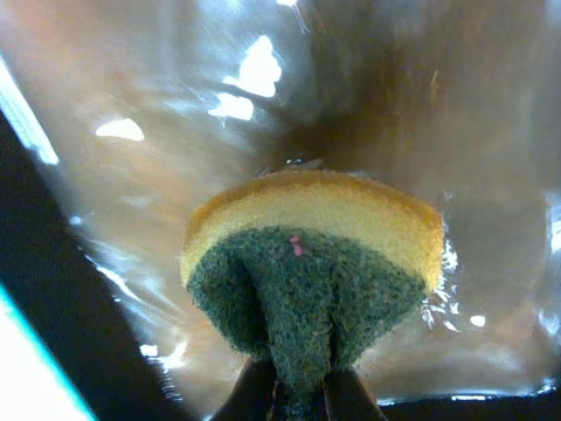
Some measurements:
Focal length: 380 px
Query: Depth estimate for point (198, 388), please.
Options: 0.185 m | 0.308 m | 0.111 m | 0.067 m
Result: 0.185 m
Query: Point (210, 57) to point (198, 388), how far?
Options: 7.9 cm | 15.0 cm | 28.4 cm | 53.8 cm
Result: 15.0 cm
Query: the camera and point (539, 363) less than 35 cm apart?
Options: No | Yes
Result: Yes
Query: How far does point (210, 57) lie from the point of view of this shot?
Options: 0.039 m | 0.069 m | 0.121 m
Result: 0.121 m
